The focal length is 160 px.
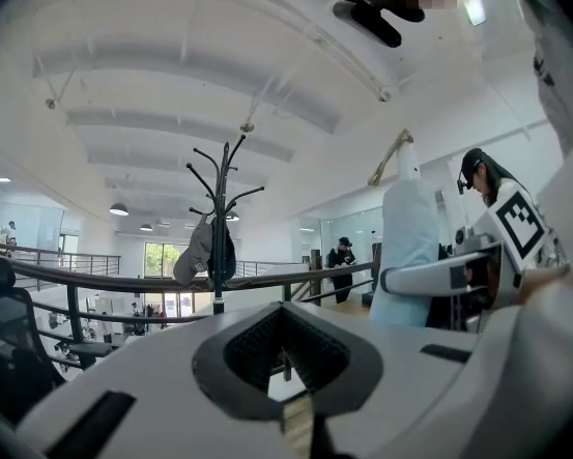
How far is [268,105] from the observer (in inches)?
88.36

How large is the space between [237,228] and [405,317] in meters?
6.994

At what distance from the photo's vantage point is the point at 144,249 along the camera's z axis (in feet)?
15.828

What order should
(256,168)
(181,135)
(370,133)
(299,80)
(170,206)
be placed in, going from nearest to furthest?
(299,80) < (370,133) < (181,135) < (256,168) < (170,206)

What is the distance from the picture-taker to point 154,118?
7.501ft

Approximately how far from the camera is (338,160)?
284.6 centimetres

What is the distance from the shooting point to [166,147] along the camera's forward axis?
3076 millimetres

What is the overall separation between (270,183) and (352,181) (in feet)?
9.908

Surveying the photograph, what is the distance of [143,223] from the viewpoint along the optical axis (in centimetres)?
492.9

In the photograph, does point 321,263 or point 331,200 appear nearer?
point 331,200

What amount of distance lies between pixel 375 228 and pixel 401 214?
4.643 metres

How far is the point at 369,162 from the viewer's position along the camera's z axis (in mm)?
2299

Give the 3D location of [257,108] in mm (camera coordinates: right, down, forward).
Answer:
(-548, -2351, 2531)

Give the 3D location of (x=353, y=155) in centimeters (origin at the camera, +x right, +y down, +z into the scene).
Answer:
(122.2, -131.8, 254.5)

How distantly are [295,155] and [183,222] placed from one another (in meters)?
5.223

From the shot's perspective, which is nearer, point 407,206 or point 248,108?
point 407,206

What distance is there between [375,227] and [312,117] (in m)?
3.286

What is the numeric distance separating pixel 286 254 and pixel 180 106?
4501mm

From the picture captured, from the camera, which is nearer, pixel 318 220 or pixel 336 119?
pixel 336 119

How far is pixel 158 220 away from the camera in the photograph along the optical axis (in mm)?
5217

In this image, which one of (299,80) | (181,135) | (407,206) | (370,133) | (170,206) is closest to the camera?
(407,206)

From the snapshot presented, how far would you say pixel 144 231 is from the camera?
15.971 feet

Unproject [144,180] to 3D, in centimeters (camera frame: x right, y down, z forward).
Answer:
(-457.4, -154.6, 384.4)
